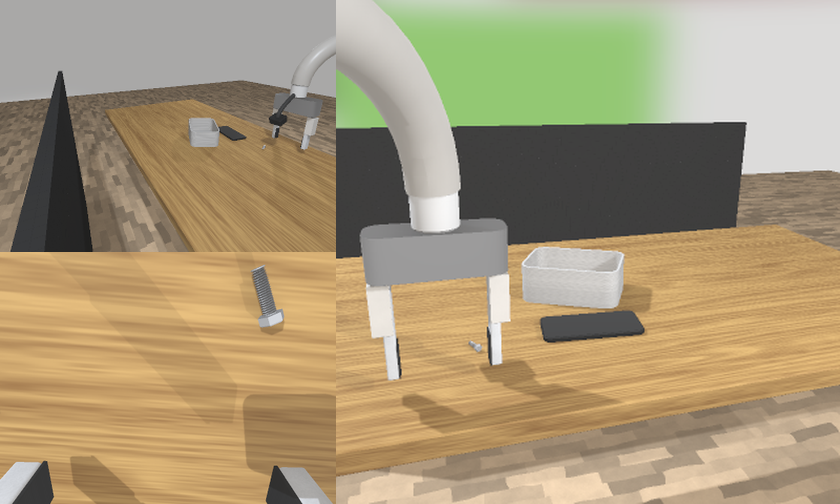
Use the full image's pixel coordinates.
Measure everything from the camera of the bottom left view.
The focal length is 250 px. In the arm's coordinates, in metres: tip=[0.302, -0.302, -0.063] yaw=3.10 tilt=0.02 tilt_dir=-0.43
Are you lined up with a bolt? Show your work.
Bolt: at (266, 299)
Where the gripper would land: (162, 451)
Offset right in the image ≈ 0.041 m
Offset up in the image ≈ 0.081 m
Image right, in the arm's axes = (cos(yaw), sin(yaw)) = (cos(3.10), sin(3.10)) = (-0.999, 0.042)
Image up, in the arm's axes = (-sin(yaw), cos(yaw)) = (-0.042, -0.999)
Move = offset right · image right + offset up · image up = 0.041 · (-0.999, 0.042) + 0.081 · (-0.042, -0.999) = (-0.044, -0.079) m
Target = tip + move = (0.302, -0.302) + (-0.044, -0.079) = (0.258, -0.381) m
Distance to move = √((-0.044)² + (-0.079)²) = 0.090 m
Lined up (within 0.02 m)? 0.090 ≥ 0.02, so no
